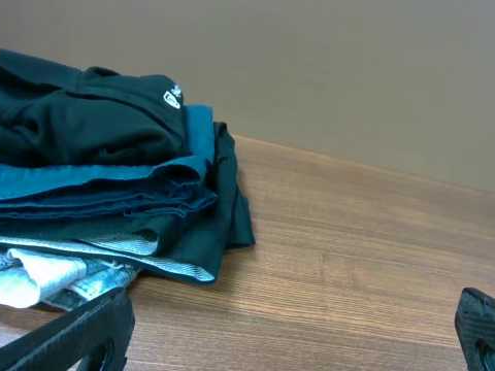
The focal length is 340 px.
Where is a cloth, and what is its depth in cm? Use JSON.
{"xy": [19, 277], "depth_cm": 23.7}
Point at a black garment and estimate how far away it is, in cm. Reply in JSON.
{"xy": [55, 114], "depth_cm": 26.6}
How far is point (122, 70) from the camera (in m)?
0.55
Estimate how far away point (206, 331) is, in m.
0.27
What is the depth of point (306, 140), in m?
0.62
